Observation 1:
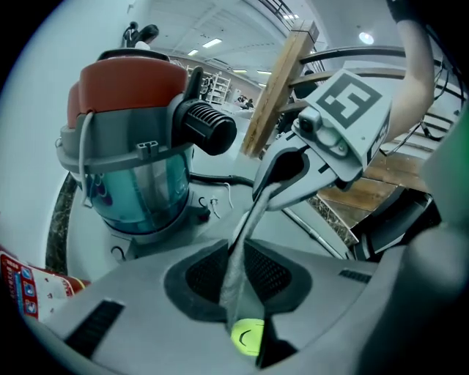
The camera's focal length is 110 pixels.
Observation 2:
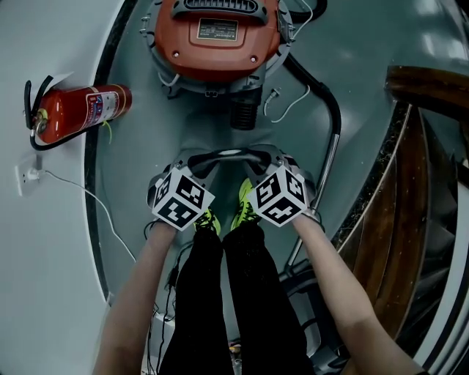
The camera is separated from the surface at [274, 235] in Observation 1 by 48.1 centimetres.
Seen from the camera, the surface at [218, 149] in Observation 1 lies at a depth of 12.8 centimetres.
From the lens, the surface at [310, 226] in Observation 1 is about 59.7 centimetres away.
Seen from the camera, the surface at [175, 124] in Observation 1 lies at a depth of 12.1 centimetres.
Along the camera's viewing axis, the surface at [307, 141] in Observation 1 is 12.1 centimetres out.
